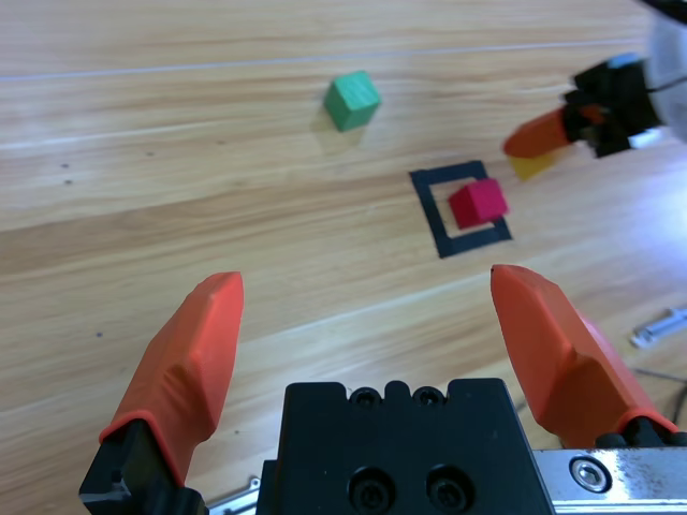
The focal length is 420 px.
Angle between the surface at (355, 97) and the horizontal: 2°
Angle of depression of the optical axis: 67°
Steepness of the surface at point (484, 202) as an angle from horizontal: 10°
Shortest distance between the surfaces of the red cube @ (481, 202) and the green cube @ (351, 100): 4.7 inches
